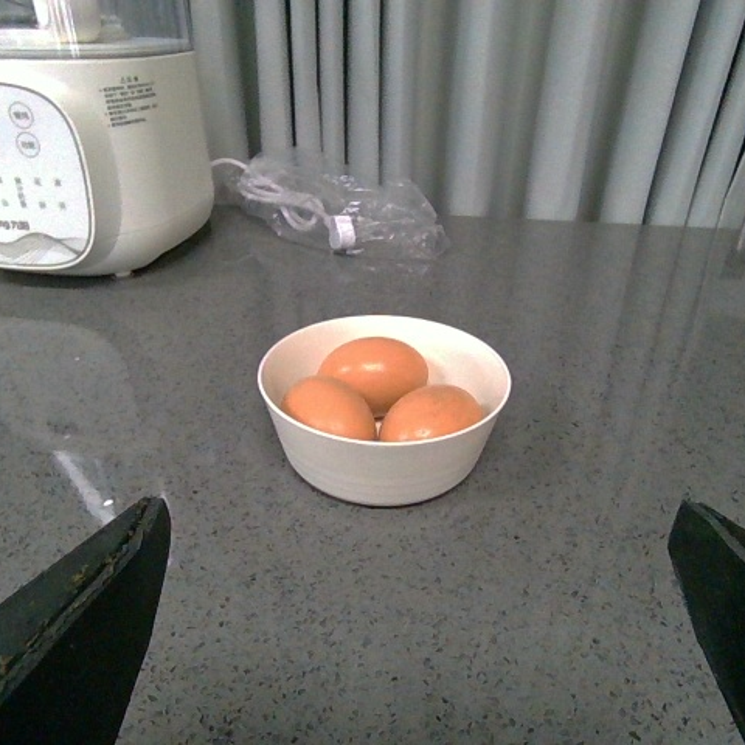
### What is the forward (approach-axis) distance from the jaw tips to the white bowl at (391, 464)? Measure in meters. Number only.
0.124

